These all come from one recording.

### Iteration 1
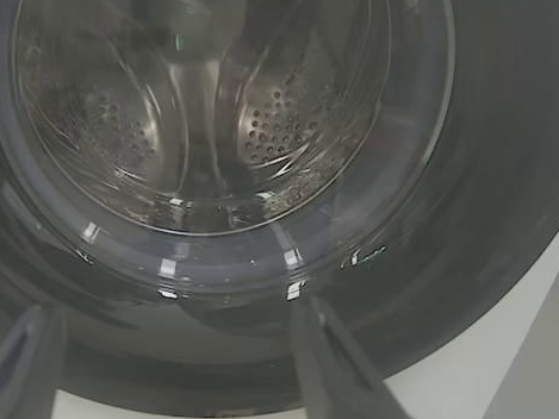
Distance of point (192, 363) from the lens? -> ~42.9 centimetres

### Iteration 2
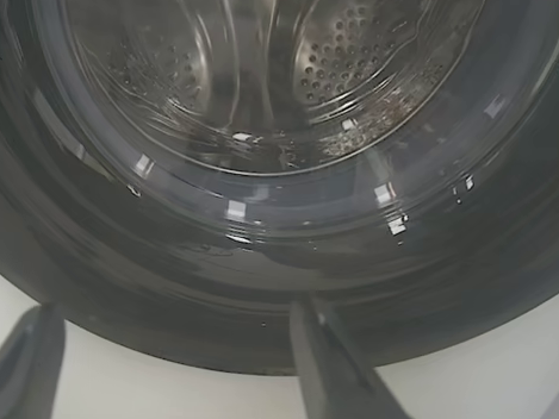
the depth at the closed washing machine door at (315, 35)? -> ~39.0 centimetres
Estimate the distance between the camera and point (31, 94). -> ~32.9 centimetres
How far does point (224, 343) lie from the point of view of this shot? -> ~39.8 centimetres

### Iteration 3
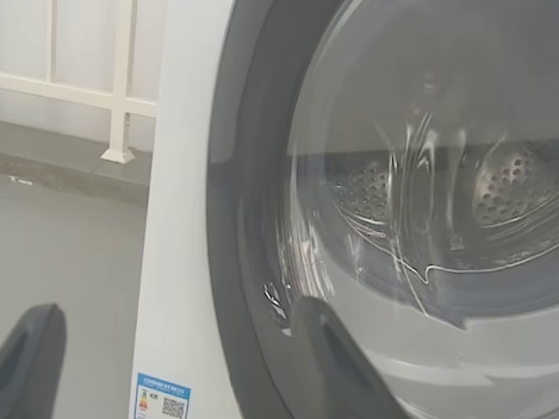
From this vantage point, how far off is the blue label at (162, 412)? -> ~67.4 centimetres
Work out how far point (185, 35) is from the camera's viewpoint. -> ~53.1 centimetres

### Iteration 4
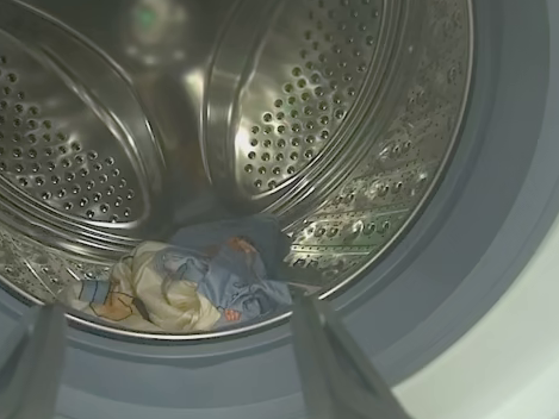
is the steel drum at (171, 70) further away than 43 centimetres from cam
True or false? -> true
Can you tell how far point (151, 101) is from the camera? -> ~57.1 centimetres
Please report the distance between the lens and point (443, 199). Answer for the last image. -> ~32.7 centimetres
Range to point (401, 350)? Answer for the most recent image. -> ~31.8 centimetres

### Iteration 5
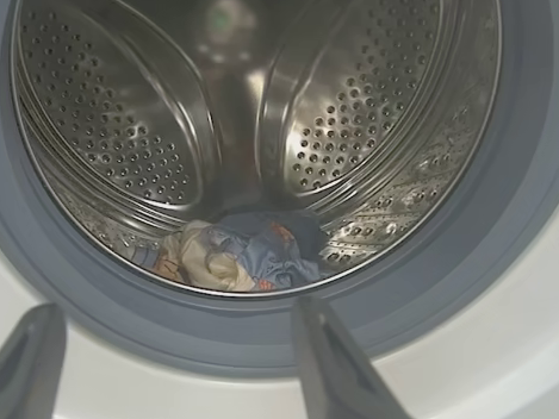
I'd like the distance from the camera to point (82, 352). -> ~34.6 centimetres
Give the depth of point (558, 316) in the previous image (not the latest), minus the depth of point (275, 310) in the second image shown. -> -5.9 centimetres
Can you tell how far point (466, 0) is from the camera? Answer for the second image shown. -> ~37.7 centimetres
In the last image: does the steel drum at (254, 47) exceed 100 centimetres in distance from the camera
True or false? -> false
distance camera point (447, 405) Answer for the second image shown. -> ~51.4 centimetres
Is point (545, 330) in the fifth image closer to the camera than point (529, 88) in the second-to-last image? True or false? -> false
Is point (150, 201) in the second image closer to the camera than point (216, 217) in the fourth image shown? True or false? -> true
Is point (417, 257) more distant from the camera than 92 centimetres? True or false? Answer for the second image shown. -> false
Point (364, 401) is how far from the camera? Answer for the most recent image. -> ~8.1 centimetres
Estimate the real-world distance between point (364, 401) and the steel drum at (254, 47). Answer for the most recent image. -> ~58.3 centimetres
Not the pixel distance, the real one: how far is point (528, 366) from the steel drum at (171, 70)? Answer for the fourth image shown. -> ~39.6 centimetres
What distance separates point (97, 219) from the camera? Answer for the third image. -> ~136.4 centimetres
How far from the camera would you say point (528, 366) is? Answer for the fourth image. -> ~34.5 centimetres
